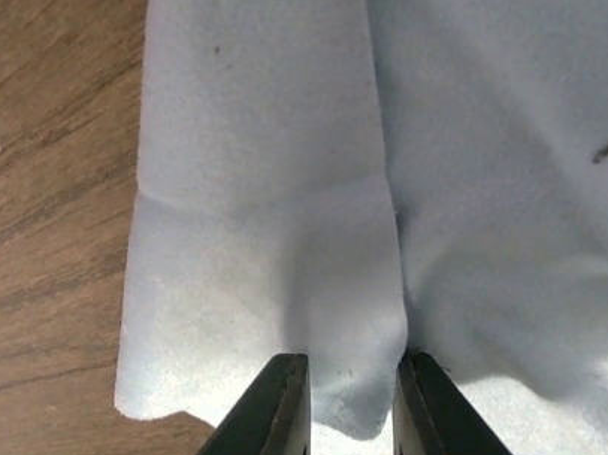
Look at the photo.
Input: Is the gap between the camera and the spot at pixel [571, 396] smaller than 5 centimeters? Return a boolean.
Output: false
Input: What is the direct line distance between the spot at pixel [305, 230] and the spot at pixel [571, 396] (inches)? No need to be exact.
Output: 2 inches
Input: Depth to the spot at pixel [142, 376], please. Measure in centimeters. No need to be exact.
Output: 12 centimeters
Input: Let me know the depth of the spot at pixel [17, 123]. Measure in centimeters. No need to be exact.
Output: 9 centimeters
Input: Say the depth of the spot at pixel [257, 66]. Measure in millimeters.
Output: 66 millimeters
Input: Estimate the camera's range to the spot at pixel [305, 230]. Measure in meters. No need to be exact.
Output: 0.08 meters
